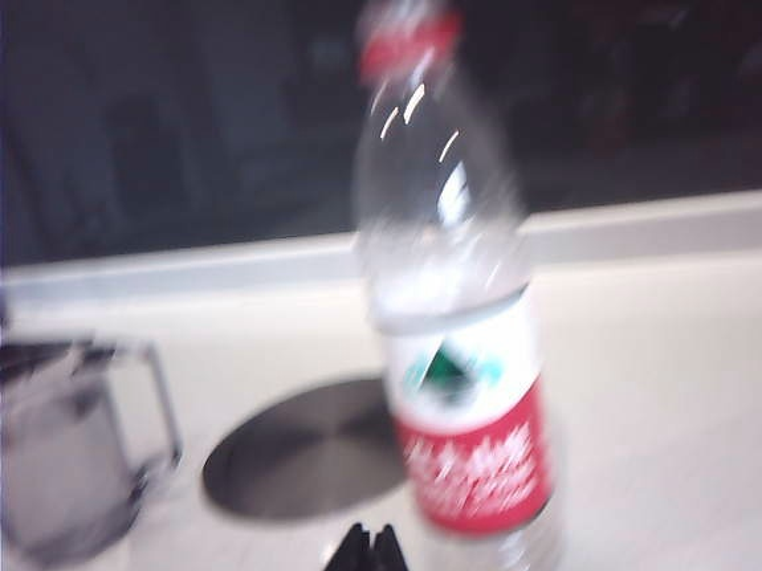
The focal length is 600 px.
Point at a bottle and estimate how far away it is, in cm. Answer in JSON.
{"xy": [434, 186], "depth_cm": 19.0}
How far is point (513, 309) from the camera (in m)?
0.205
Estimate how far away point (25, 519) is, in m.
0.309
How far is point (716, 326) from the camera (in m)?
0.459
